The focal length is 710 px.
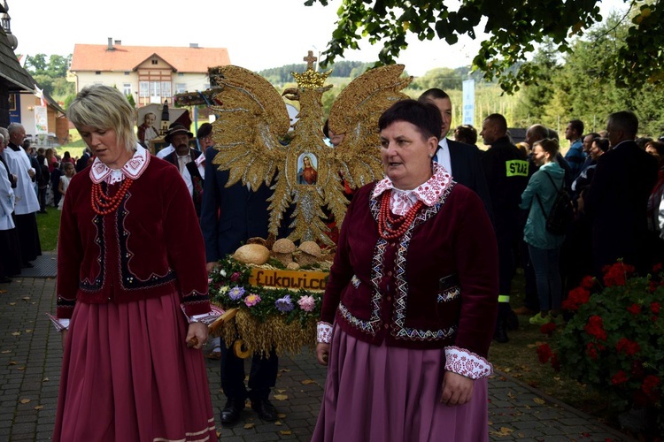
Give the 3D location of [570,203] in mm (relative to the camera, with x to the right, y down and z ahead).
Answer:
(2769, -200, 8289)

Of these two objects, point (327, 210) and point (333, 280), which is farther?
point (327, 210)

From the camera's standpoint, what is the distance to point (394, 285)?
304 cm

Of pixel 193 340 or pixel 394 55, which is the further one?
pixel 394 55

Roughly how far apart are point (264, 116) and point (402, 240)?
2.25m

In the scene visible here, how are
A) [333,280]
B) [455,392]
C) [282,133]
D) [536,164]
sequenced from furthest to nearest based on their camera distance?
1. [536,164]
2. [282,133]
3. [333,280]
4. [455,392]

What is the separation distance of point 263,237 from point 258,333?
0.96 meters

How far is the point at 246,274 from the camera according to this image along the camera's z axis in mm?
4777

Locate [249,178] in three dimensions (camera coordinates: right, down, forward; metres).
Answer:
(-0.59, -0.30, 5.05)

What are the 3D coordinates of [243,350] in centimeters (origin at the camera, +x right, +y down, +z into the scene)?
(-60, 87, 480)

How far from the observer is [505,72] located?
44.8ft

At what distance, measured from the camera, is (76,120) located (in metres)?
3.50

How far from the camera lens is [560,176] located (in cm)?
822

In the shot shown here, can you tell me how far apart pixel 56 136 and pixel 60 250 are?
6075cm

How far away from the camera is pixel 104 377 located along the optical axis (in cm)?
356

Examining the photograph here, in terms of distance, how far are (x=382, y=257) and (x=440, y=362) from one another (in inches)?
20.0

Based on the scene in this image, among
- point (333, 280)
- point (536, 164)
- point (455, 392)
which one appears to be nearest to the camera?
point (455, 392)

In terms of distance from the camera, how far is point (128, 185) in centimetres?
362

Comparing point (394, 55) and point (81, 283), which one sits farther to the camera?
point (394, 55)

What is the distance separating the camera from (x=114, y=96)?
11.8 feet

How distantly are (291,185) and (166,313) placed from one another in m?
1.73

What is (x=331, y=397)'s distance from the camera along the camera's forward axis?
129 inches

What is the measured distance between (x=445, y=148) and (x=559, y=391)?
2783 mm
